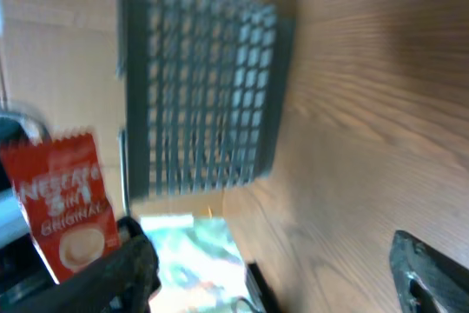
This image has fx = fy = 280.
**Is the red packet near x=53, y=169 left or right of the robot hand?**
left

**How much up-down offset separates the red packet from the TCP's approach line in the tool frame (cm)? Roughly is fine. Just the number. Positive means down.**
-2

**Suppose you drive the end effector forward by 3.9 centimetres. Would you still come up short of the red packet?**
no

